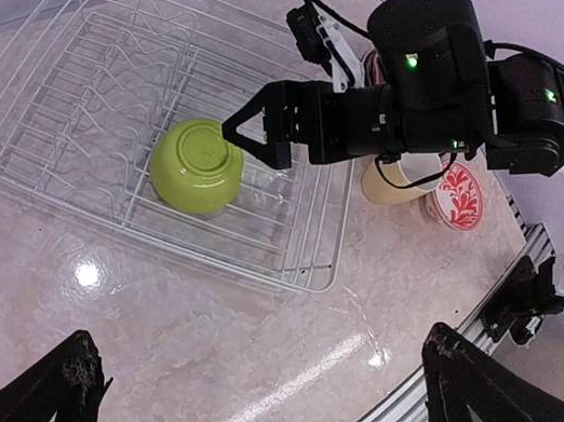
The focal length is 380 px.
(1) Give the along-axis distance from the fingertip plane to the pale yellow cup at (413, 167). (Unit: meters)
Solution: 0.365 meters
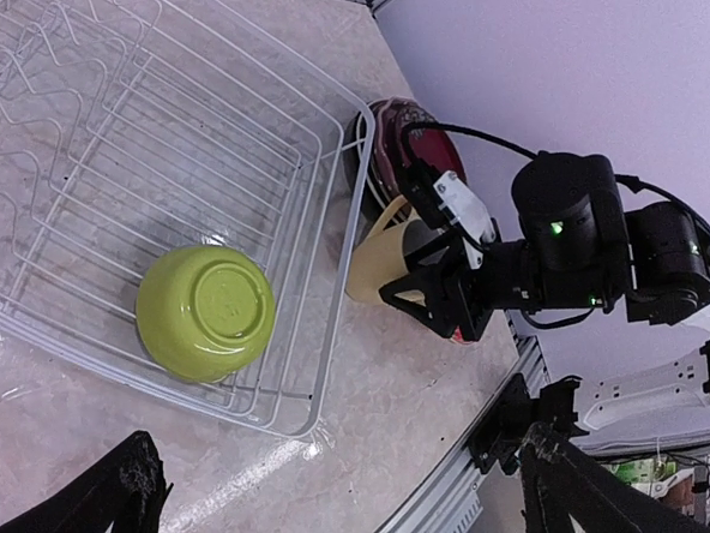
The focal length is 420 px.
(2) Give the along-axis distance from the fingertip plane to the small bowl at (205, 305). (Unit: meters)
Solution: 0.173 meters
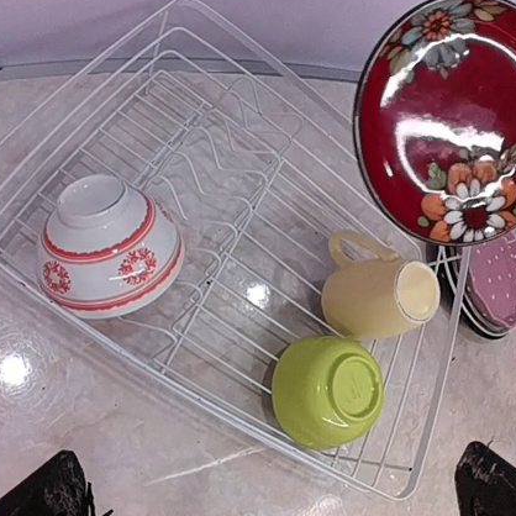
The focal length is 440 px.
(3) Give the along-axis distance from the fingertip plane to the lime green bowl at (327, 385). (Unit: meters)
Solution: 0.209 meters
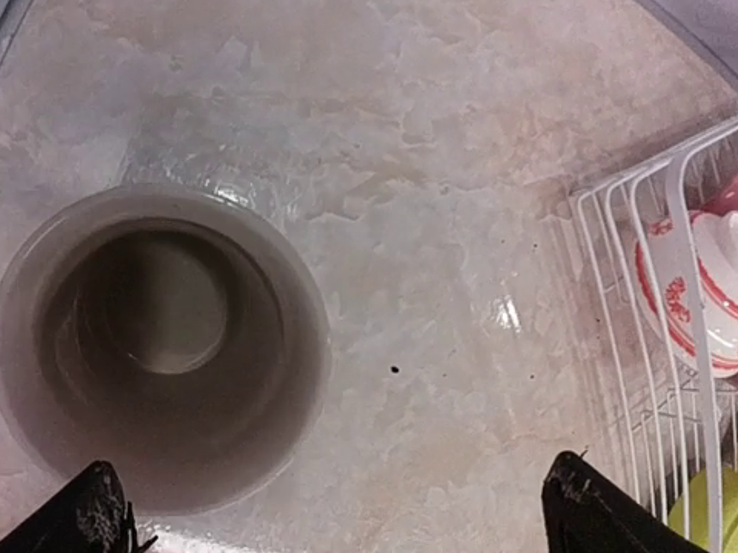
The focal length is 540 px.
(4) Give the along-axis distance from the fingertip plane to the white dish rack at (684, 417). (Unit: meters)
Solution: 0.194 meters
